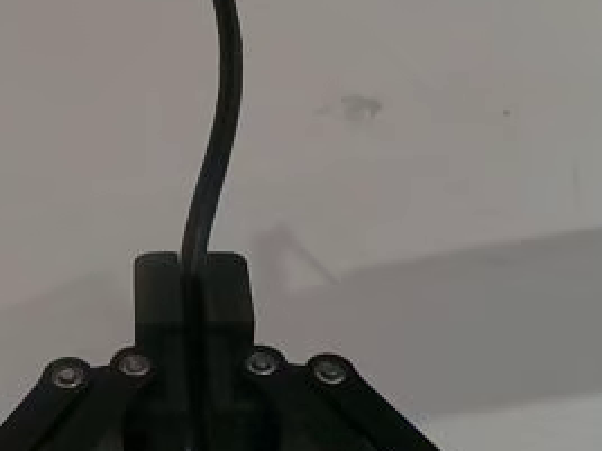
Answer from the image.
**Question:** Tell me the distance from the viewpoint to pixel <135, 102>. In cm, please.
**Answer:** 46.6 cm

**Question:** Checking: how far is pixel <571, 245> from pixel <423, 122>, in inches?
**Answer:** 3.7 in

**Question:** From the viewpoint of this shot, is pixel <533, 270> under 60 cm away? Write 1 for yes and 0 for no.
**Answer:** 1

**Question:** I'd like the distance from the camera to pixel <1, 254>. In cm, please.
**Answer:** 40.4 cm

